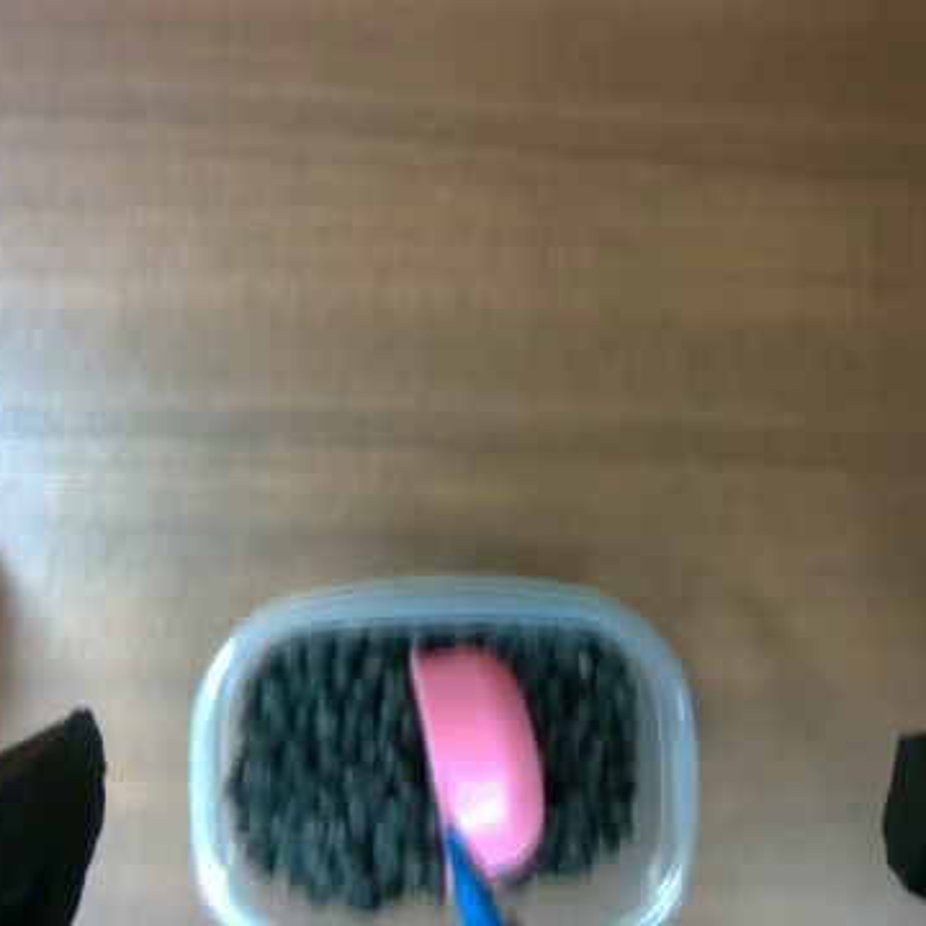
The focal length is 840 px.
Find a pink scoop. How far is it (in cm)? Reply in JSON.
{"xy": [474, 708], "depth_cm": 26.5}
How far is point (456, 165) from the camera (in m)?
0.340
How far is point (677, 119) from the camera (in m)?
0.340
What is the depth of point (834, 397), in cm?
33.7
